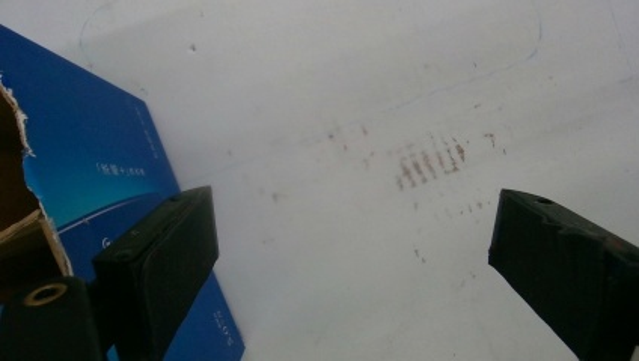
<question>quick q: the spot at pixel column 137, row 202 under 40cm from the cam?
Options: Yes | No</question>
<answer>Yes</answer>
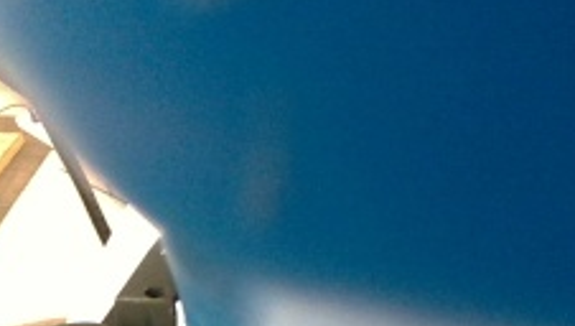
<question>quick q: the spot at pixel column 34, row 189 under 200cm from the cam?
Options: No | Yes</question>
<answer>Yes</answer>
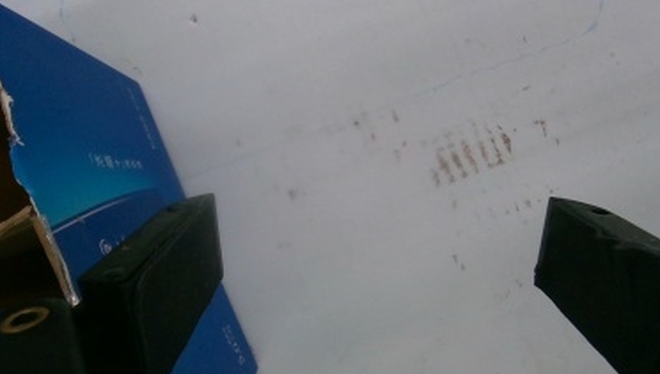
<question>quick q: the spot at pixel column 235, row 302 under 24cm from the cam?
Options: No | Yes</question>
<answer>No</answer>
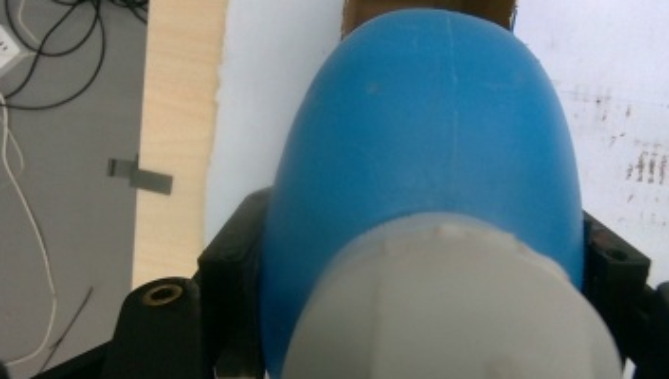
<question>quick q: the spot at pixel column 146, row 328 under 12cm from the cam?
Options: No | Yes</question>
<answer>Yes</answer>
